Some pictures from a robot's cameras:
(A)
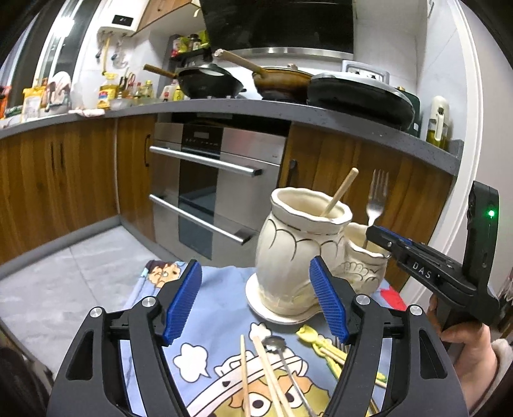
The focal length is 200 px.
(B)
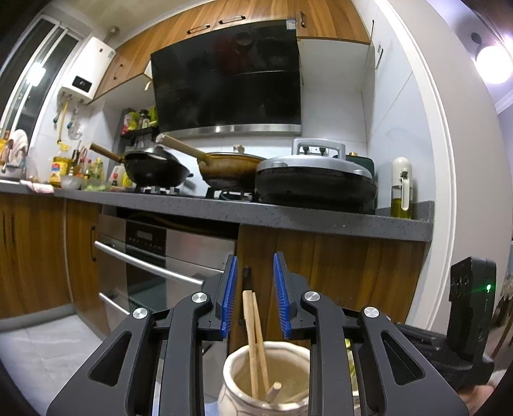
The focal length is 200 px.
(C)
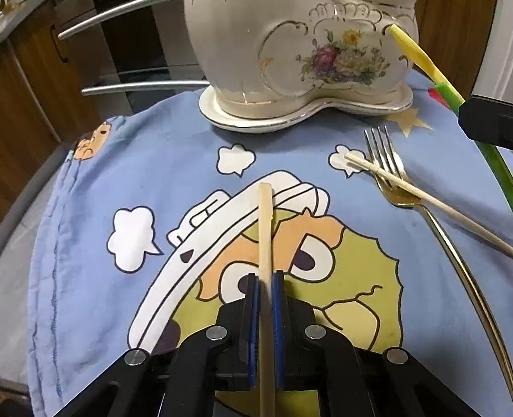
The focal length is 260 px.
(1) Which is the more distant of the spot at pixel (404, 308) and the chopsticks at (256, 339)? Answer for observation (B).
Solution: The spot at pixel (404, 308)
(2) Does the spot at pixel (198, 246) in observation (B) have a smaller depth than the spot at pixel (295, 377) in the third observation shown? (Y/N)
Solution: N
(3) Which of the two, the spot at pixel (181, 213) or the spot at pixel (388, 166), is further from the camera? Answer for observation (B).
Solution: The spot at pixel (388, 166)
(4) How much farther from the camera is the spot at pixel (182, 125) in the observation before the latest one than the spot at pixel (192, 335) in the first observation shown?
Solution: 34.7 inches
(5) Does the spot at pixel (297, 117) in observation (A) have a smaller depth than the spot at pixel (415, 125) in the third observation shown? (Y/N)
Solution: N
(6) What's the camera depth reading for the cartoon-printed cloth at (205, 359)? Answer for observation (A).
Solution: 6.2 inches
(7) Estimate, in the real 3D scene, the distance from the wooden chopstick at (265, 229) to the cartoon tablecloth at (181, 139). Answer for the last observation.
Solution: 4.3 inches
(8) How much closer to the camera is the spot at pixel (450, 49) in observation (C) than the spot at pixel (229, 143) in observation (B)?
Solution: 31.0 inches
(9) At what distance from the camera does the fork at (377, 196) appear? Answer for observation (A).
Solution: 9.4 inches
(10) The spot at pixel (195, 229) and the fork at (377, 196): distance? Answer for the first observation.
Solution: 25.5 inches
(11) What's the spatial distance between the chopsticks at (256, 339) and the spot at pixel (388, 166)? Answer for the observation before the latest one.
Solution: 27.8 inches
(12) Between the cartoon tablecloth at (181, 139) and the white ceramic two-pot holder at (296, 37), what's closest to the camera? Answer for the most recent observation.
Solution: The white ceramic two-pot holder
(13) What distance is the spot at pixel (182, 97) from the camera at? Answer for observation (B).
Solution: 37.7 inches
